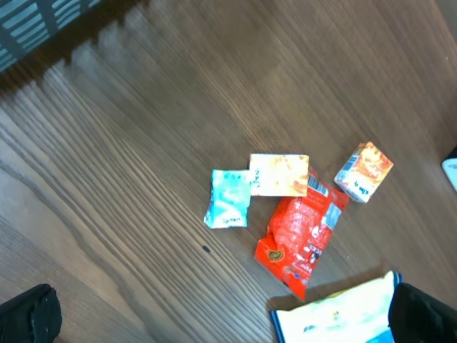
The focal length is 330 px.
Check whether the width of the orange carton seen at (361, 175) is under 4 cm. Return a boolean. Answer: false
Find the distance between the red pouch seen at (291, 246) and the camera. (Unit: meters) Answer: 0.431 m
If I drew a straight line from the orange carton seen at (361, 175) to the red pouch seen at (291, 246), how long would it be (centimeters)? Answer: 14.7 cm
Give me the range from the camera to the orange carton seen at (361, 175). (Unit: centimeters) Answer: 46.6 cm
